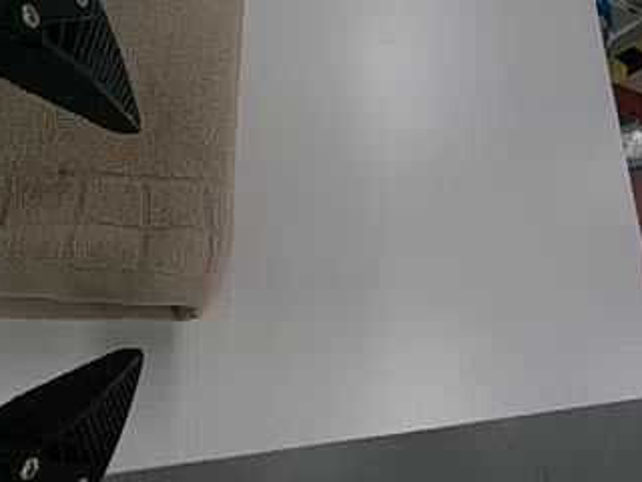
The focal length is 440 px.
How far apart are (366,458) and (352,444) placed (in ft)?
0.18

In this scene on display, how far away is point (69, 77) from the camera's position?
135mm

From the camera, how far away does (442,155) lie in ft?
1.08

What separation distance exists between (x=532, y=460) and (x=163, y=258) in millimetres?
1564

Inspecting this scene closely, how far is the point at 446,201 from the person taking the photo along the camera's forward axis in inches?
12.63

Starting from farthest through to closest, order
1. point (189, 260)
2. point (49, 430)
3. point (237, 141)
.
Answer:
1. point (237, 141)
2. point (189, 260)
3. point (49, 430)

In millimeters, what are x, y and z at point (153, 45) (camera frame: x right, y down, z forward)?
(-88, -103, 226)

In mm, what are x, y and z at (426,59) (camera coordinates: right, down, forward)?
(83, -143, 342)

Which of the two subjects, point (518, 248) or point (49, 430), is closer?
point (49, 430)

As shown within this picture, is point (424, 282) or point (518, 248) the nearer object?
point (424, 282)

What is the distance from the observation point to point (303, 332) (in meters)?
0.25

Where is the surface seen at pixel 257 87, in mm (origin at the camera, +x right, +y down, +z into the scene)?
(-39, -95, 268)

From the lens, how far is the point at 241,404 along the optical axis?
22.7cm

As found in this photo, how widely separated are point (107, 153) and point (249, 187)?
7.8 cm

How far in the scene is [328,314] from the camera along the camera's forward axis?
260 mm

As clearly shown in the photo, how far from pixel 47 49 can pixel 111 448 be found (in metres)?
0.13

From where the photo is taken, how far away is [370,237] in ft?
0.93

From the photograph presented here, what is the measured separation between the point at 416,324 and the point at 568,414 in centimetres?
155.1

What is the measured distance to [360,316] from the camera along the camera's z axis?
27.0 cm

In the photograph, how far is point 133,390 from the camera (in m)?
0.17

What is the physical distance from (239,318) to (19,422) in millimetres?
123

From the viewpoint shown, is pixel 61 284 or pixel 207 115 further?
pixel 207 115

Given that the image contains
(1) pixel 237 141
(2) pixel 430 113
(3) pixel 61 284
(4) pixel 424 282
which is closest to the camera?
(3) pixel 61 284
